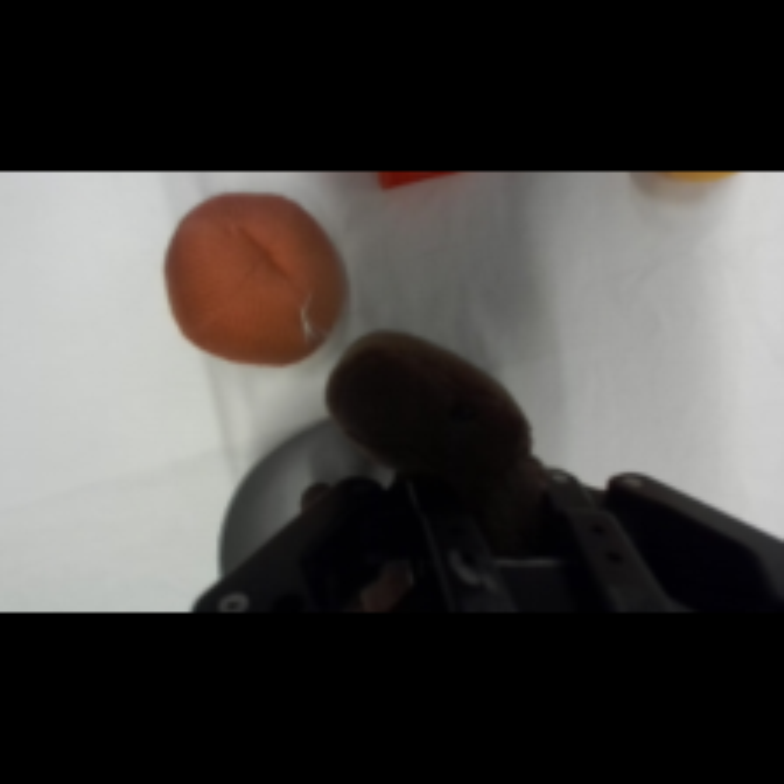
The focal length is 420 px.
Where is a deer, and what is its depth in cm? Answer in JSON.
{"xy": [428, 411], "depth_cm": 12.5}
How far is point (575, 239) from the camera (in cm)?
25.1
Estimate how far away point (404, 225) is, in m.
0.254
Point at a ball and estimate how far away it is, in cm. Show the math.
Position in the image: (253, 278)
Edge pixels: (166, 280), (344, 280)
Span in pixels = 344 − 166 = 178 px
True span ≈ 8.6 cm
Depth = focal length × true span / span in pixels = 420 × 8.6 / 178 = 20.3 cm
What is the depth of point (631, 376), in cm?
26.4
